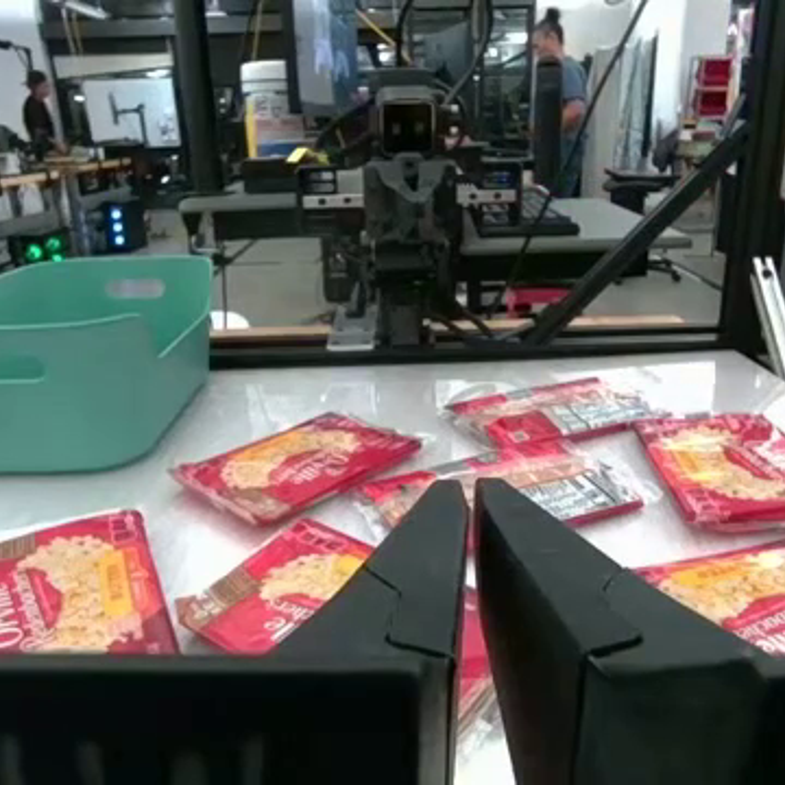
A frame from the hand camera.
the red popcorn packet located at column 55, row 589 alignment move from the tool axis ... 19.5 cm left, then 16.4 cm down.
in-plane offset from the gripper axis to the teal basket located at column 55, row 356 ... 24.9 cm left, then 8.0 cm down.
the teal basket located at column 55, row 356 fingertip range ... 44.5 cm.
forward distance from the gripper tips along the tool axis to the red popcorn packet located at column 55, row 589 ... 21.5 cm.
